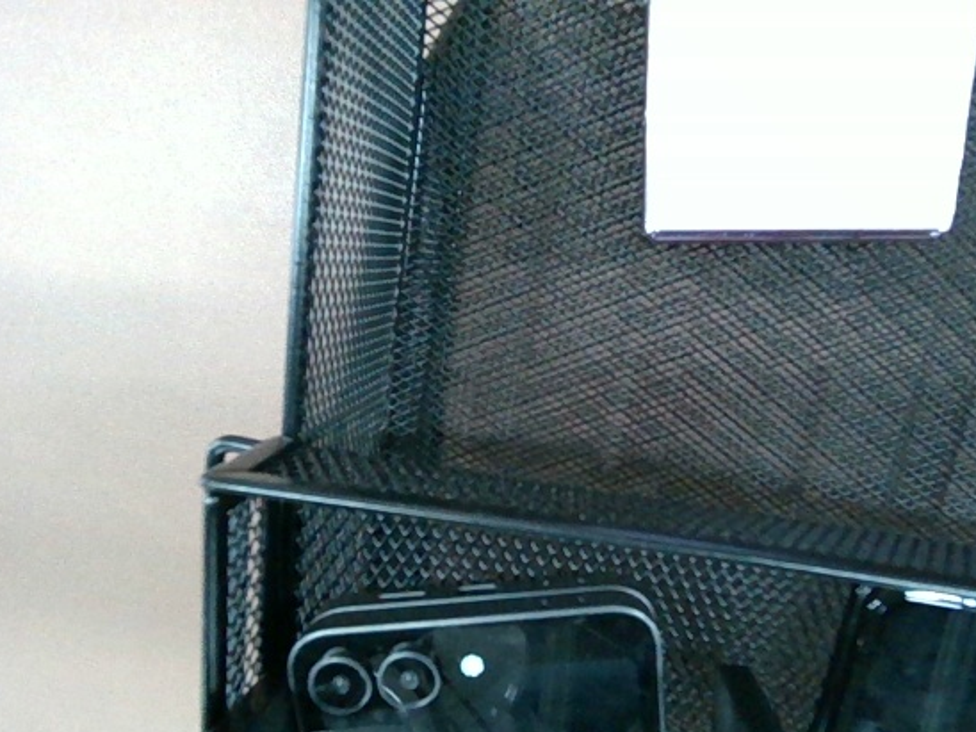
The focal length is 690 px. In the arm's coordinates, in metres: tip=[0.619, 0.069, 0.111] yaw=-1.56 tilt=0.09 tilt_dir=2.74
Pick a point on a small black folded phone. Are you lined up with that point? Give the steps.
Small black folded phone: at (488, 729)
Spot straight below the gripper: (516, 681)
Offset right in the image ≈ -0.003 m
Offset up in the image ≈ 0.005 m, ignoring height (the point only appears below the landing spot because of the viewpoint)
Image right, in the arm's axes = (cos(yaw), sin(yaw)) = (cos(-1.56), sin(-1.56)) = (0.011, -1.000)
Image up, in the arm's axes = (-sin(yaw), cos(yaw)) = (1.000, 0.011)
Move = offset right · image right + offset up · image up = -0.003 · (0.011, -1.000) + 0.005 · (1.000, 0.011) = (0.005, 0.003) m
New position = tip + move = (0.619, 0.069) + (0.005, 0.003) = (0.624, 0.072) m
Distance to move = √(0.005² + 0.003²) = 0.006 m
Lined up (within 0.02 m)? 0.006 < 0.02, so yes
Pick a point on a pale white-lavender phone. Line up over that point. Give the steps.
Pale white-lavender phone: at (807, 118)
Spot straight below the gripper: (516, 681)
Offset right in the image ≈ 0.068 m
Offset up in the image ≈ 0.130 m
Image right, in the arm's axes = (cos(yaw), sin(yaw)) = (cos(-1.56), sin(-1.56)) = (0.011, -1.000)
Image up, in the arm's axes = (-sin(yaw), cos(yaw)) = (1.000, 0.011)
Move = offset right · image right + offset up · image up = 0.068 · (0.011, -1.000) + 0.130 · (1.000, 0.011) = (0.131, -0.067) m
New position = tip + move = (0.619, 0.069) + (0.131, -0.067) = (0.750, 0.002) m
Distance to move = √(0.131² + (-0.067)²) = 0.147 m
Lined up before the move (within 0.02 m)? 0.147 ≥ 0.02, so no
